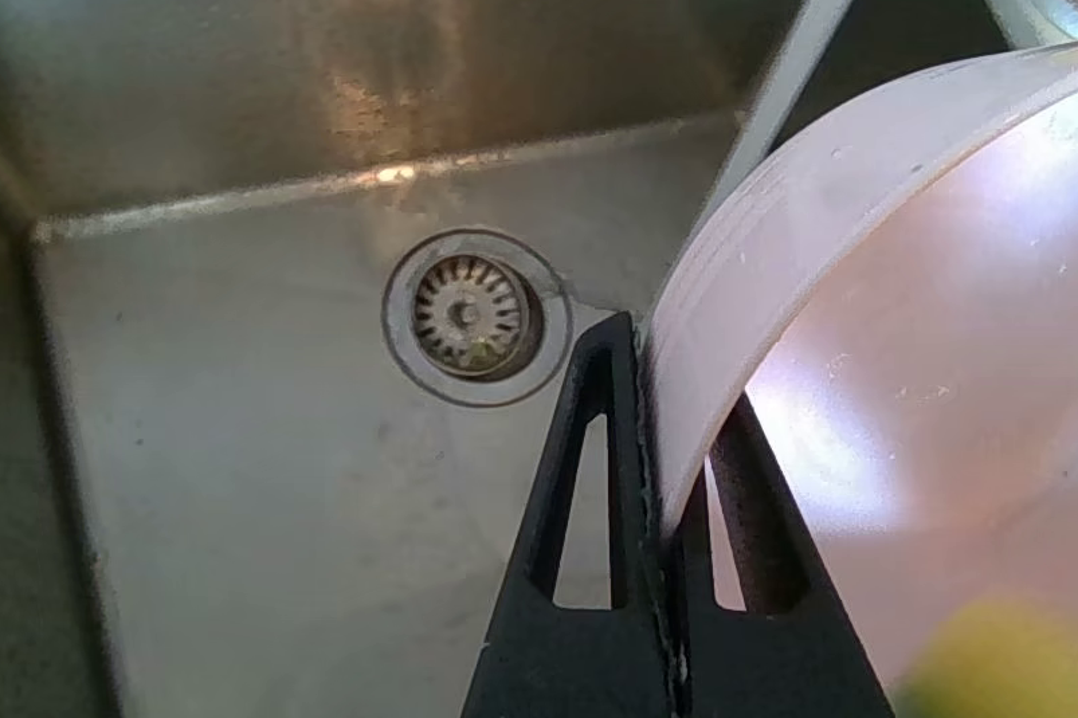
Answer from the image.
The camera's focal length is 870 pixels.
Q: How wide is the drain strainer at x=477, y=312, for grasping purposes?
A: around 11.6cm
